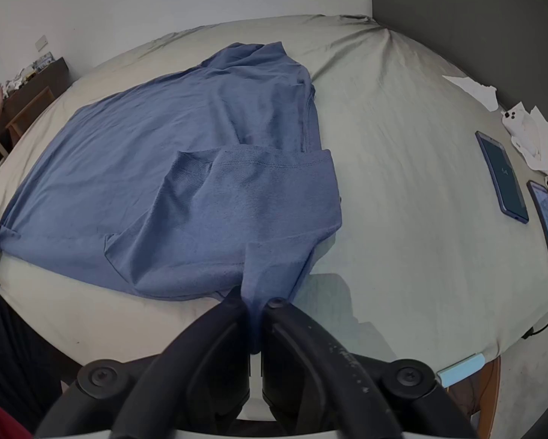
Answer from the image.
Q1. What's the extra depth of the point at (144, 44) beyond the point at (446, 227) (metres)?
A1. Just about 0.697 meters.

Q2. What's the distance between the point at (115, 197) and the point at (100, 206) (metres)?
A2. ~0.025 meters

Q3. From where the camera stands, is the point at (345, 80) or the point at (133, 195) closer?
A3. The point at (133, 195), by the look of it.

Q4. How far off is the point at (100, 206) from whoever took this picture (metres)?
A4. 0.215 meters or so.

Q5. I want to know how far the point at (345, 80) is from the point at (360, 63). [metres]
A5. Roughly 0.125 meters.

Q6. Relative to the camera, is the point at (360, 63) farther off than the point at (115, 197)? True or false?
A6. True.

